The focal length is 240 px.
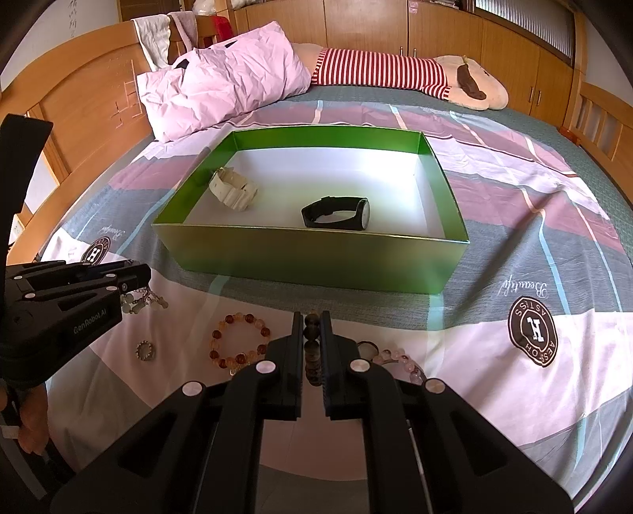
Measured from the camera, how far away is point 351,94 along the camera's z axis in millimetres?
678

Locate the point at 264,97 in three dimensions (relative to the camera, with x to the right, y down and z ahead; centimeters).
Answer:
(-14.2, -47.0, 59.5)

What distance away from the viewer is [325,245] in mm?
177

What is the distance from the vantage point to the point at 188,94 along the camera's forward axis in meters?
0.515

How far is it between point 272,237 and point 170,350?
145 millimetres

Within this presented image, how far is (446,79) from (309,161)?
0.796 metres

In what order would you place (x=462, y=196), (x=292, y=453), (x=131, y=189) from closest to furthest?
(x=292, y=453)
(x=462, y=196)
(x=131, y=189)

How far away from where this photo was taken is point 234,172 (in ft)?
0.985

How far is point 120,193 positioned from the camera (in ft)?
1.298

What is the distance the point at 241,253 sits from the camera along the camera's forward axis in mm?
202

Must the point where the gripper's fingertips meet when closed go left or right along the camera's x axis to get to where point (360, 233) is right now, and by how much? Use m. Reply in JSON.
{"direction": "right", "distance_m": 0.031}

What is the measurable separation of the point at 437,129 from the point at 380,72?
1.587 feet

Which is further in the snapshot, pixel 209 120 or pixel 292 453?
pixel 209 120

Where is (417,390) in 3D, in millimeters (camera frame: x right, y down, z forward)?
(35, 44, 67)

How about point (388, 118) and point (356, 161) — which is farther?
point (388, 118)

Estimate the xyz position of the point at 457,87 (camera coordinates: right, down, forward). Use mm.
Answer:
(537, -632, 617)

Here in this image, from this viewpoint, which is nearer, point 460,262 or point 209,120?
point 460,262

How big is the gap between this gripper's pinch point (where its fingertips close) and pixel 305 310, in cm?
8.0

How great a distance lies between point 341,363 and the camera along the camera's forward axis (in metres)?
0.083

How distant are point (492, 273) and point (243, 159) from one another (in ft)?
1.204

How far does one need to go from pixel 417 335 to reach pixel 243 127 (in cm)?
56.9

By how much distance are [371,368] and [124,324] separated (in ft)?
0.876

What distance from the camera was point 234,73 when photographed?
20.78 inches

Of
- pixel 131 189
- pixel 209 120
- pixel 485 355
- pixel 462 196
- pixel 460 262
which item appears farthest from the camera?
pixel 209 120

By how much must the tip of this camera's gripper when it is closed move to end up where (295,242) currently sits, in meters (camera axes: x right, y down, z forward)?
(-0.013, -0.048, 0.050)

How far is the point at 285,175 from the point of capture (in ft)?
1.129

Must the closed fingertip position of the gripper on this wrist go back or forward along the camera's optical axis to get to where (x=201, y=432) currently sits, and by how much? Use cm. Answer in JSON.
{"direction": "back", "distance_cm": 7.7}
